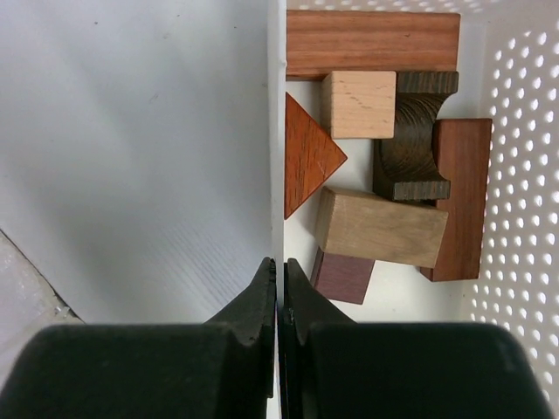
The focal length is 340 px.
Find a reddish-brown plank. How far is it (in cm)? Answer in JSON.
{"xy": [460, 140], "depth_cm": 18.3}
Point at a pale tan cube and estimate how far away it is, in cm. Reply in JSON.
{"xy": [358, 98], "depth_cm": 17.1}
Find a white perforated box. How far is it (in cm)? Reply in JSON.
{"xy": [509, 37], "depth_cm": 18.2}
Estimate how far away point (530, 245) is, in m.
0.18
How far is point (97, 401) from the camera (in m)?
0.03
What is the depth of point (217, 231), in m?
0.18
